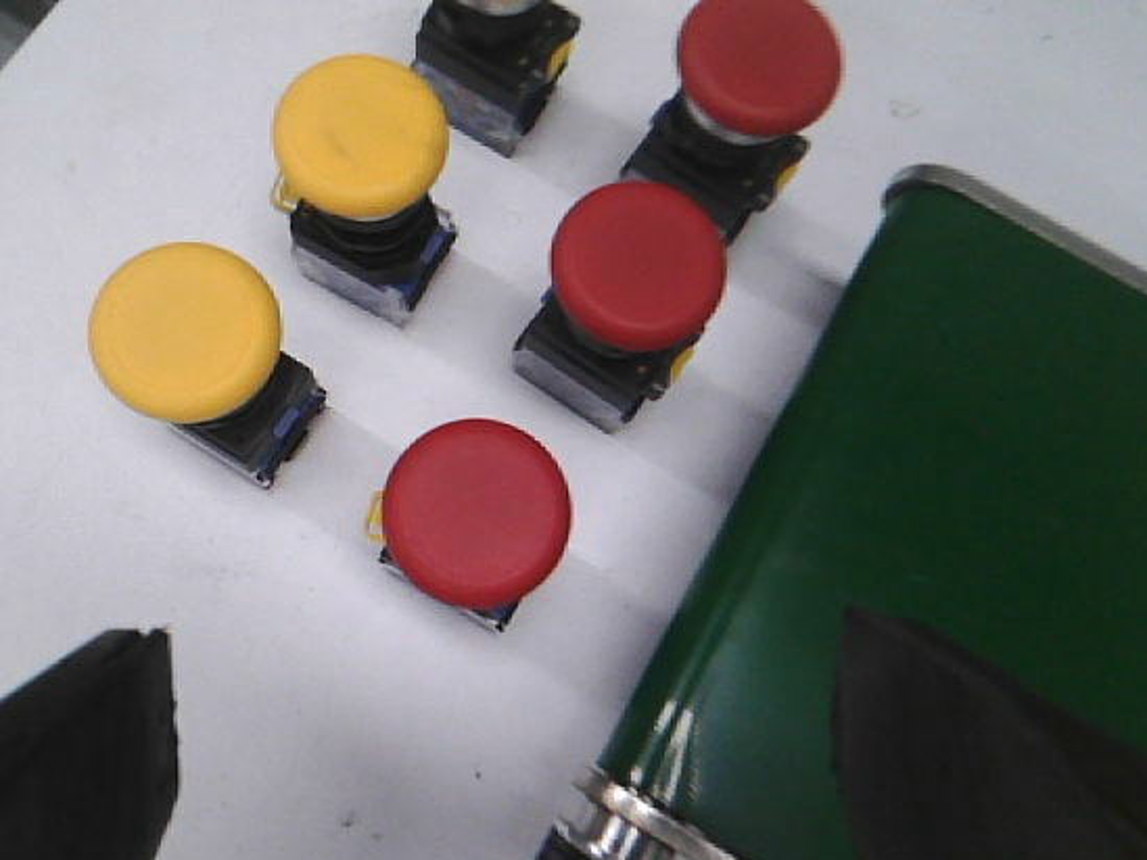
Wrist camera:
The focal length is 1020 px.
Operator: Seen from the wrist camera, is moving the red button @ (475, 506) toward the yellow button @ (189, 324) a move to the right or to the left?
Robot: Left
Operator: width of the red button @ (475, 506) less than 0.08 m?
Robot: Yes
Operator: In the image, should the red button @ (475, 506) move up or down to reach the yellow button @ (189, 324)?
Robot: Up
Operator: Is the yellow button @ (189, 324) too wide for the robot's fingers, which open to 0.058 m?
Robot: No
